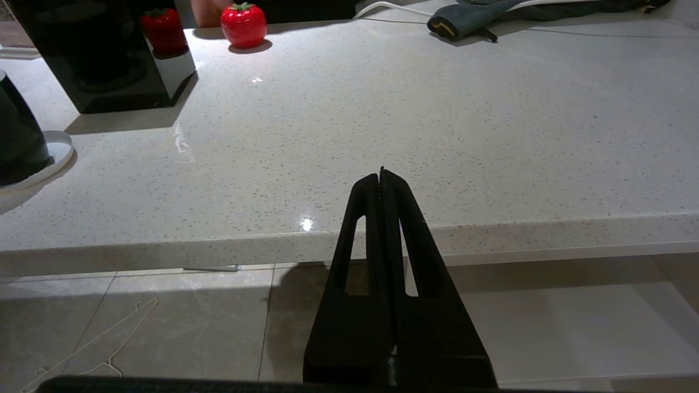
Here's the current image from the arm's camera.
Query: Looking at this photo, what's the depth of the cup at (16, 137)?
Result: 35.4 cm
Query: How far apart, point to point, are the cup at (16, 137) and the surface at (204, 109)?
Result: 19.2 cm
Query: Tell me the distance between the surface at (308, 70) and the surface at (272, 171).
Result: 24.1 cm
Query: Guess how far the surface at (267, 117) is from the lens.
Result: 44.5 cm
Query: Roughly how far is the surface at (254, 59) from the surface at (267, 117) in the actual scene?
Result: 19.0 cm
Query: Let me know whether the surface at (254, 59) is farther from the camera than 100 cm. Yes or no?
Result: No
